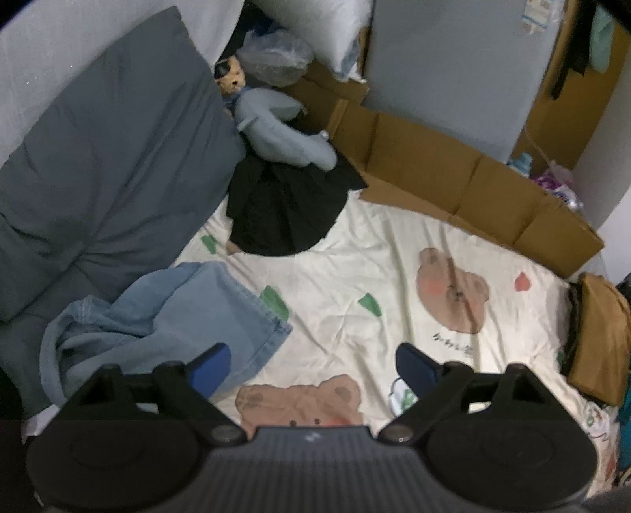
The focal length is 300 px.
**Question:** Determine the distance from the grey neck pillow seen at (284,130) to the small doll seen at (233,79). (in centimeters) Round it.
**Answer:** 18

**Question:** If you measured straight from the spot at pixel (530,83) to the black garment seen at (284,205) with a ruler, what would you get? (in centimeters) Round it.
**Answer:** 63

**Question:** Report the point-to-point distance between the cream bear-print bedsheet seen at (355,268) and the spot at pixel (119,399). (in centimeters) Round it.
**Answer:** 54

**Question:** Based on this photo, what's the distance between the spot at pixel (398,311) and the spot at pixel (113,100)? (in centimeters) Round it.
**Answer:** 61

**Question:** distance camera the black garment seen at (284,205)
(in centimeters) Round it.
**Answer:** 58

**Question:** How far away from the viewer does the cream bear-print bedsheet seen at (355,268) sit? (in centimeters) Round it.
**Answer:** 58

**Question:** Is the gap between the camera and the grey neck pillow seen at (284,130) smaller than 70 cm? Yes or no?
**Answer:** yes

